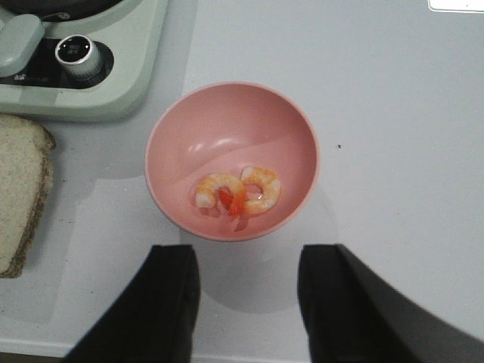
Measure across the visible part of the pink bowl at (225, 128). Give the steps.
Real size ~ 13.3 cm
Edges: (145, 161), (318, 161)
Size in the image = 318 - 145 = 173 px
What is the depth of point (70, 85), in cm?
31.7
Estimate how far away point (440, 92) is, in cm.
37.1
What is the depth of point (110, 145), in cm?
36.3
